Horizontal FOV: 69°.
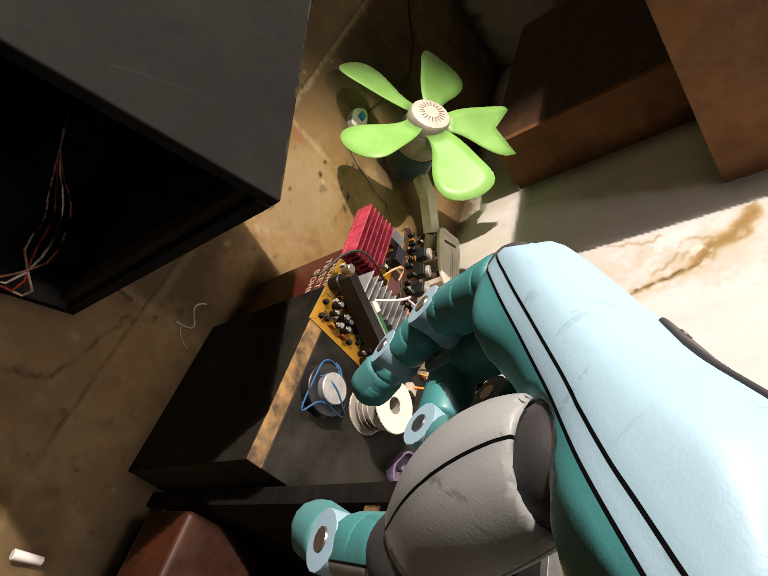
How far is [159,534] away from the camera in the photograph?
1.584 ft

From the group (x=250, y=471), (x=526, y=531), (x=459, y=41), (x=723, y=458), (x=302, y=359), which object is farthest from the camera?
(x=459, y=41)

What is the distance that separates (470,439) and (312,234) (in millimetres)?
756

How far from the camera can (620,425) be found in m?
0.08

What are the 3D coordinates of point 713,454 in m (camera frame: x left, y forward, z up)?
(-0.042, 0.070, -0.021)

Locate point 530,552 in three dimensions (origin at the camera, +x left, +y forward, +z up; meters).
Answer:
(-0.026, 0.096, -0.046)

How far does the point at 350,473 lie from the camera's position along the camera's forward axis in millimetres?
505

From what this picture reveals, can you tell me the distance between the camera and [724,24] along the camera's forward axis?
25.41 inches

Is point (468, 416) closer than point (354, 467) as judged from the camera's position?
Yes

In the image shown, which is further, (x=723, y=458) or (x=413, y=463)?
(x=413, y=463)

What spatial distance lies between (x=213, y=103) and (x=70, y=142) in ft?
1.13

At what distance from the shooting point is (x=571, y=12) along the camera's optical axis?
4.120 feet

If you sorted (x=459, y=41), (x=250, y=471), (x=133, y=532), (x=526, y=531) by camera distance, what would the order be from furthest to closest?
(x=459, y=41) → (x=133, y=532) → (x=250, y=471) → (x=526, y=531)

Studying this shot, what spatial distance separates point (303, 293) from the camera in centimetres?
62.2

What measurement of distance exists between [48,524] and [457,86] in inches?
35.72

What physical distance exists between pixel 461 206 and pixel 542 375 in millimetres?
1142

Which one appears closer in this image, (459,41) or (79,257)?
(79,257)

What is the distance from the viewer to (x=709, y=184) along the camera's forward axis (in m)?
0.81

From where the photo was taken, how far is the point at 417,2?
4.287ft

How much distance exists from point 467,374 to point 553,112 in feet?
3.07

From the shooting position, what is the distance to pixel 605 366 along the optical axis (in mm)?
90

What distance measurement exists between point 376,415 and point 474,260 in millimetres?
596

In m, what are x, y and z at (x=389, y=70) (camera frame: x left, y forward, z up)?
(-0.011, 1.131, 0.444)
